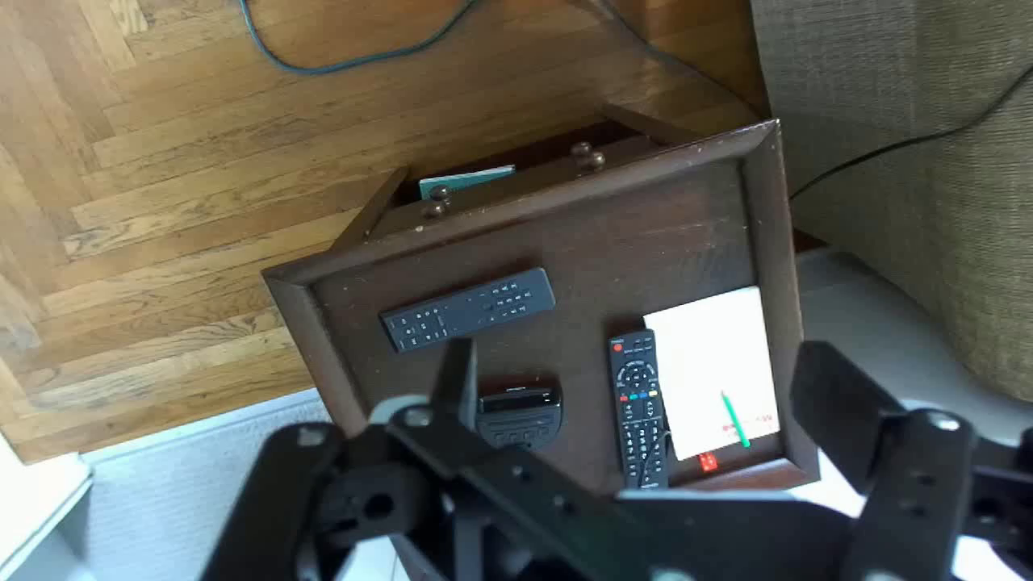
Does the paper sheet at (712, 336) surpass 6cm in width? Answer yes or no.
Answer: Yes
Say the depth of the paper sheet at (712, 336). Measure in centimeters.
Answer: 64.6cm
